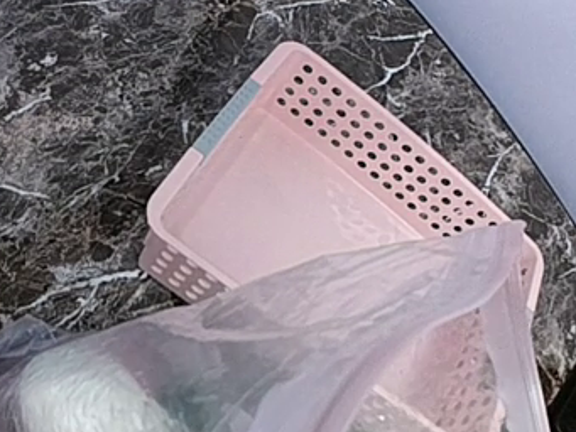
Input: depth from camera for pixel (x=10, y=245)
A. 0.26 m
B. 0.37 m
Output: B
Input: Estimate the distance between the camera and pixel (x=357, y=16).
A. 0.45 m
B. 0.64 m
C. 0.32 m
D. 0.89 m
Output: B
Input: Check whether the distance from the camera to pixel (x=276, y=81) is below 0.3 m.
A. No
B. Yes
Output: A
Input: Let me check the distance from pixel (x=556, y=216) to pixel (x=357, y=16).
A. 0.09 m
B. 0.64 m
C. 0.34 m
D. 0.18 m
Output: C
